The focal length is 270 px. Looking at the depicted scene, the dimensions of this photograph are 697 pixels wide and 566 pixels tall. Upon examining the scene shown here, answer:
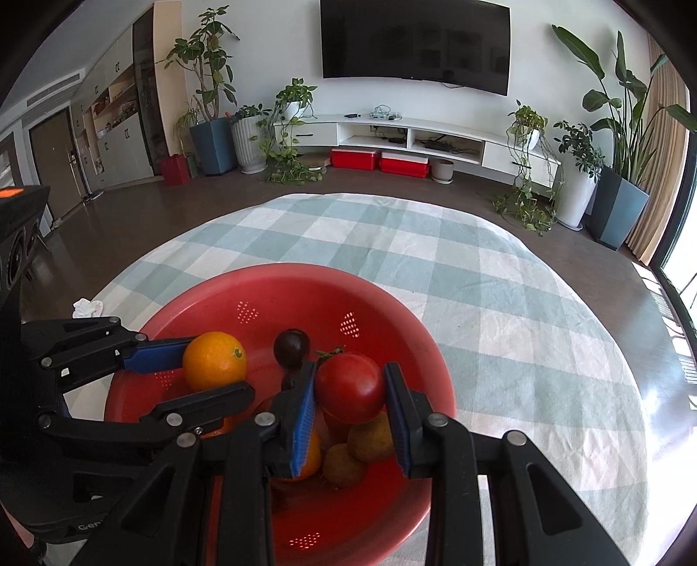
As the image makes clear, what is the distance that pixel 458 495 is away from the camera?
47mm

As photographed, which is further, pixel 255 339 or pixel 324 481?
pixel 255 339

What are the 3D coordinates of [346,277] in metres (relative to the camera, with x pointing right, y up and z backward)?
(-0.002, 0.017, -0.178)

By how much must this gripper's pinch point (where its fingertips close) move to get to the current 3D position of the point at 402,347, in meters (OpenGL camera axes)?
(0.028, 0.011, -0.016)

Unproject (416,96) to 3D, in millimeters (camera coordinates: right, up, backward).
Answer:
(490, 1496, -1476)

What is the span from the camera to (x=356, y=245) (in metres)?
0.30

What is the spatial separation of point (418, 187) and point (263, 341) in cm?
171.5

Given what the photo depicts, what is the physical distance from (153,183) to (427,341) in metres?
3.56

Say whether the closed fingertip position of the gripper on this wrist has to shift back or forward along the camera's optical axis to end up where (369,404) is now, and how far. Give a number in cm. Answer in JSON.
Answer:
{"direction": "back", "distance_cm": 2.8}

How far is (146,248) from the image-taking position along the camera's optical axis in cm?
131.4

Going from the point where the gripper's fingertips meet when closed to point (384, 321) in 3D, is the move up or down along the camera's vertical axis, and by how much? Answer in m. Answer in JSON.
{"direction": "up", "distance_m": 0.025}

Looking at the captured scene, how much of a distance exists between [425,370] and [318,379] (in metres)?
0.06

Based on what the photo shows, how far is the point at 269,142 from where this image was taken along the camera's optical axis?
69.08 inches

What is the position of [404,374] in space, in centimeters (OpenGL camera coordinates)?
(3.0, -3.9, -14.0)

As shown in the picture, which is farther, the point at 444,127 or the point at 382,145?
the point at 382,145

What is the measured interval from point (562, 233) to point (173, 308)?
1965 mm

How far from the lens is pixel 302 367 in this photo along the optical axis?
113 millimetres

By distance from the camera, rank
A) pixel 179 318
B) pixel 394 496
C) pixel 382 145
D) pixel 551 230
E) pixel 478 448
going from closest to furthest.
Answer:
pixel 478 448 < pixel 394 496 < pixel 179 318 < pixel 551 230 < pixel 382 145

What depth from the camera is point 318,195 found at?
0.42 m

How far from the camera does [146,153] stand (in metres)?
2.14

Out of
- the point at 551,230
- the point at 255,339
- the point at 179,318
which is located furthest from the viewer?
the point at 551,230

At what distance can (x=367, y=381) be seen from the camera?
0.10m

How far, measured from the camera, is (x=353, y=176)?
1766mm

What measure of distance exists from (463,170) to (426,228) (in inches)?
74.39

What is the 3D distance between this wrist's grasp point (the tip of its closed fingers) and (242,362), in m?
0.06

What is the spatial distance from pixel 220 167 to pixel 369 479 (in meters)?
2.57
